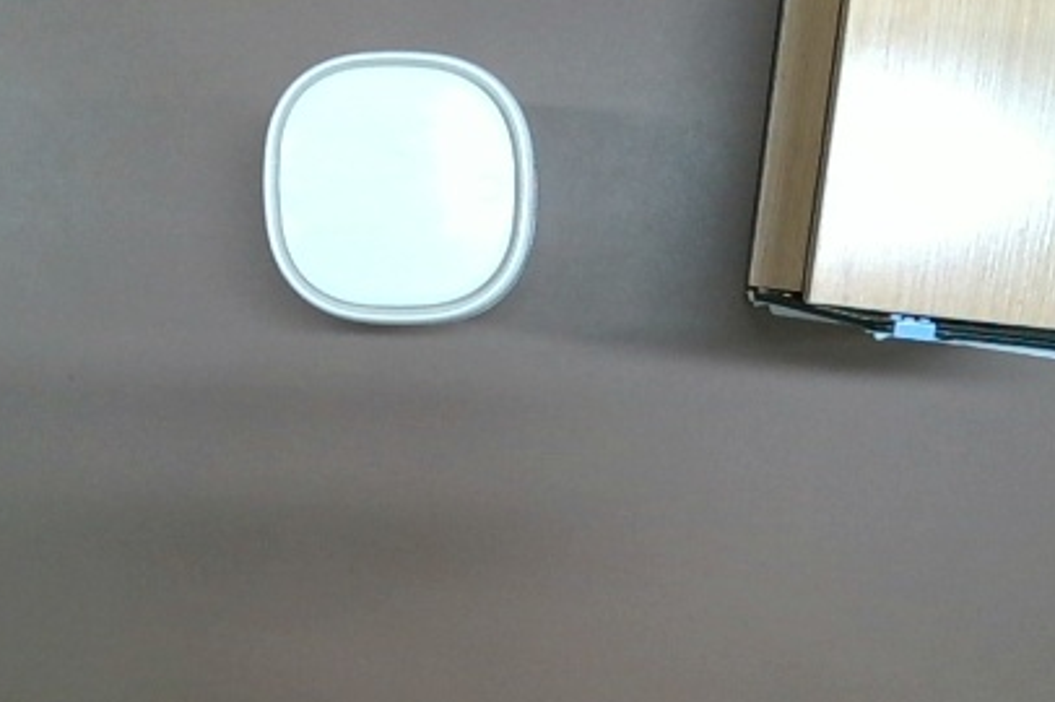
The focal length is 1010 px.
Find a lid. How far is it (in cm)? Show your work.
Location: (398, 154)
Edges: (263, 188), (533, 188)
Apparent size = 533 - 263 = 270 px
Physical size ≈ 13.2 cm
Distance from the camera = focal length · physical size / apparent size = 1010 · 13.2 / 270 = 49.4 cm
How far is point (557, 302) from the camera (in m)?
0.625
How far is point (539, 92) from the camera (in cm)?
60.6
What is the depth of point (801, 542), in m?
0.647
